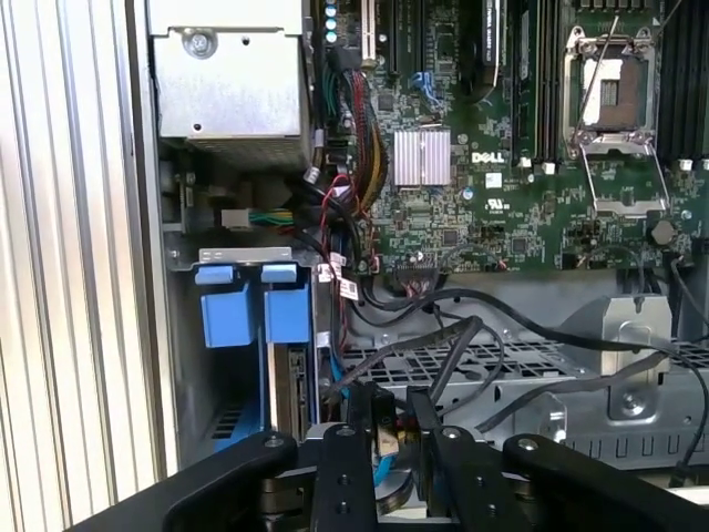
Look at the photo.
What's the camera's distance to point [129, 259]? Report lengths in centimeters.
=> about 36.0 cm
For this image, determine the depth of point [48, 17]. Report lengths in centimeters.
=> about 33.2 cm
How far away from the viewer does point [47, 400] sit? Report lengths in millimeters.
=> about 363 mm
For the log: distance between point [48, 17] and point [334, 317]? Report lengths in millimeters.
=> about 318 mm
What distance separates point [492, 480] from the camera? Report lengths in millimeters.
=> about 84 mm
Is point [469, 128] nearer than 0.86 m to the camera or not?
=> yes
